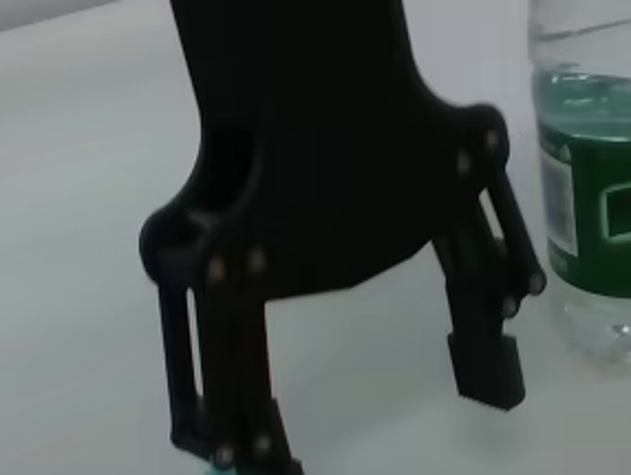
- Hey, which is nearer the camera, point 62,162 or point 612,400?
- point 612,400
- What is the depth value of point 590,420? Report lengths in metres.
- approx. 0.399 m
- Next, the distance between point 367,213 and point 510,365. Report lengths in metres.
- approx. 0.078 m
- In this image, which is closer: point 367,213 or point 73,241?
- point 367,213
- camera to point 426,155 distance pls
Report lengths in metres.
- approx. 0.318 m
